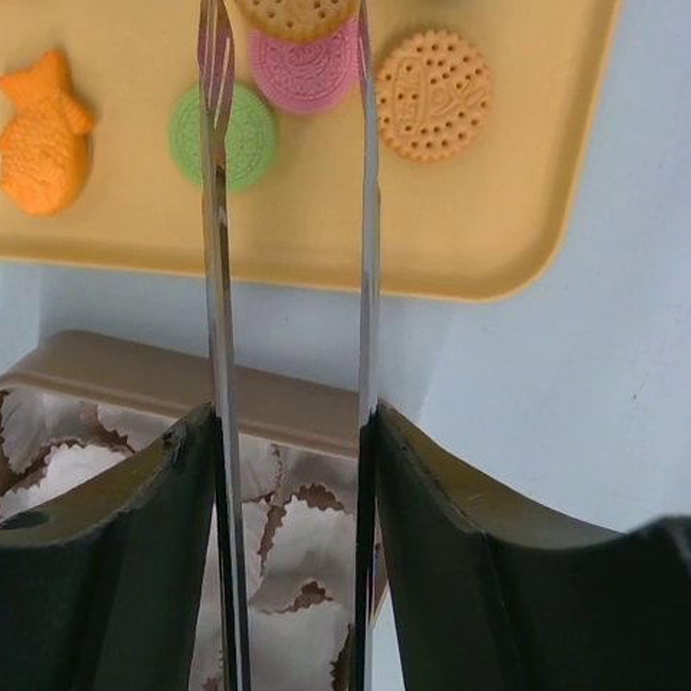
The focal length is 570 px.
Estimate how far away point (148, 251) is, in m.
0.249
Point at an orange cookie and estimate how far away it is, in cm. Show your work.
Location: (434, 78)
Edge pixels: (376, 96), (491, 96)
Size in the image = 491 − 376 = 115 px
Actual size ≈ 4.5 cm
Distance from the camera = focal length × actual size ÷ size in the image = 570 × 4.5 ÷ 115 = 22.3 cm
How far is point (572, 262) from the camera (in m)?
0.250
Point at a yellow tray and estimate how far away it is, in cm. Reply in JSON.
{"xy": [472, 223], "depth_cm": 24.3}
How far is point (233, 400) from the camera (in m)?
0.235
